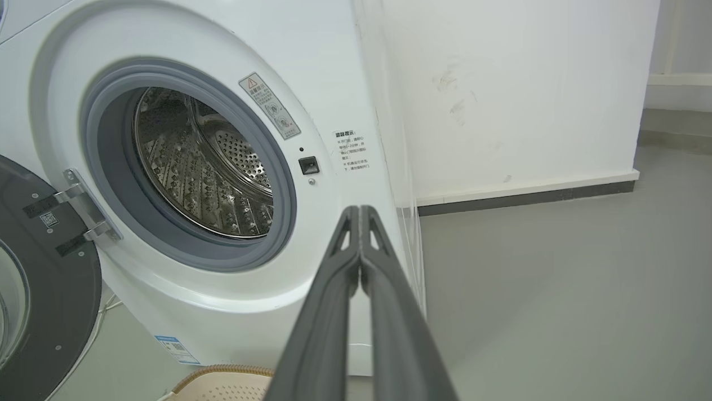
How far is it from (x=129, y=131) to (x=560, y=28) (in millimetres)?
1011

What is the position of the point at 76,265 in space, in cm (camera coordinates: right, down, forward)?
(-46.5, 10.9, 44.5)

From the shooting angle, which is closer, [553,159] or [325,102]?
[325,102]

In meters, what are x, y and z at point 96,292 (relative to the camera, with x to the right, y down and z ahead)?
(-0.443, 0.158, 0.460)

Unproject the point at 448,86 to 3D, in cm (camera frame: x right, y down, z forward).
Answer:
(27.5, -33.9, 82.4)

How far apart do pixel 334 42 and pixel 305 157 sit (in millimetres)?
139

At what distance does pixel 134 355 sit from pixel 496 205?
1.25 metres

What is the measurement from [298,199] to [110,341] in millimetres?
998

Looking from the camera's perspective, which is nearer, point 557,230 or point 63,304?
point 63,304

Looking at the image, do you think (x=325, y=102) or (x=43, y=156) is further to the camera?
(x=43, y=156)

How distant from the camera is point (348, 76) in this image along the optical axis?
0.28 metres

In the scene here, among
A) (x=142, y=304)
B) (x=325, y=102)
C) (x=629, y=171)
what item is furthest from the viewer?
(x=629, y=171)

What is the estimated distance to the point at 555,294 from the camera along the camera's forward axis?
2.118 feet

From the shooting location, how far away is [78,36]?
0.32 metres

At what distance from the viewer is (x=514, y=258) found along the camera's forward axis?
771mm

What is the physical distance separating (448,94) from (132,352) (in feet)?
4.06

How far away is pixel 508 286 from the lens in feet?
2.29

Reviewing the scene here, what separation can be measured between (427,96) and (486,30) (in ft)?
0.74

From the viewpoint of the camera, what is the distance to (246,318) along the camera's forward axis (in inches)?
20.84

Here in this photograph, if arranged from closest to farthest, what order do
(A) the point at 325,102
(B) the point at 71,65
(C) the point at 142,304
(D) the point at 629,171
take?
(A) the point at 325,102 < (B) the point at 71,65 < (C) the point at 142,304 < (D) the point at 629,171

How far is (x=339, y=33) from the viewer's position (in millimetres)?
262

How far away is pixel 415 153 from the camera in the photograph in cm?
94.1

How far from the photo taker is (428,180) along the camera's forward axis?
38.76 inches
